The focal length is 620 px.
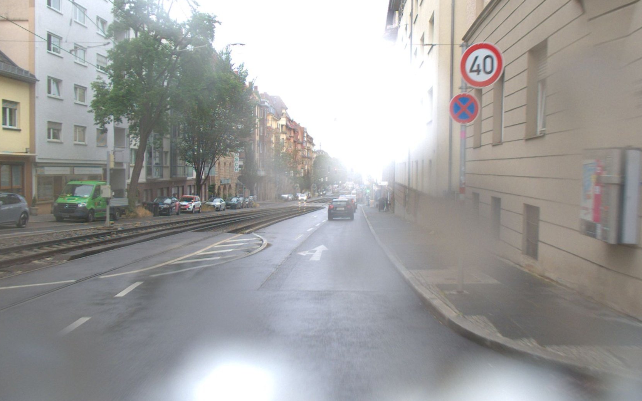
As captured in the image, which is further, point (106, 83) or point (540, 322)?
point (106, 83)

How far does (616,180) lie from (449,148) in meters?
16.8

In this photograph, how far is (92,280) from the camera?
415 inches

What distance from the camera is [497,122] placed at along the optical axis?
48.3ft

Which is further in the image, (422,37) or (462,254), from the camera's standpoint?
(462,254)

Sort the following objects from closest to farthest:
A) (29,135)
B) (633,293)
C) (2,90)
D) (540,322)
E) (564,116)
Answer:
1. (540,322)
2. (633,293)
3. (564,116)
4. (2,90)
5. (29,135)

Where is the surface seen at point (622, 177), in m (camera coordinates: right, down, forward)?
(3.31, -0.24, 6.88)

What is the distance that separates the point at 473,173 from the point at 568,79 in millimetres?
7863

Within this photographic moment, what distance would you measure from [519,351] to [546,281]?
3.88m

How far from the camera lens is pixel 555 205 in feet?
33.4

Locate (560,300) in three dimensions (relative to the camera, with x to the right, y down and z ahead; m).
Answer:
(2.99, 1.20, 7.82)

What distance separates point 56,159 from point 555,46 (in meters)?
36.3

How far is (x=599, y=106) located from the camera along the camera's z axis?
328 inches

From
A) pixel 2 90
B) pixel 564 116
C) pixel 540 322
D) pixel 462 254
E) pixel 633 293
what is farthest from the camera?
pixel 2 90

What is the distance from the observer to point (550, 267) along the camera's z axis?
10305 millimetres

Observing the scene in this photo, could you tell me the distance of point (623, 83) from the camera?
24.9ft

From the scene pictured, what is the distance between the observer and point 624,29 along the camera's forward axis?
7466 millimetres

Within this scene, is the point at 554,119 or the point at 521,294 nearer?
the point at 521,294

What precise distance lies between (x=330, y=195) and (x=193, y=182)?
1387 inches

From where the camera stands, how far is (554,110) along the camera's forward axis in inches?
403

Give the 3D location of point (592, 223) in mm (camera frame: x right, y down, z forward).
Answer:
(3294, 273, 7575)

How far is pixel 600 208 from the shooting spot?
24.2 ft

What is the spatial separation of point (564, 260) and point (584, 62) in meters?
2.88
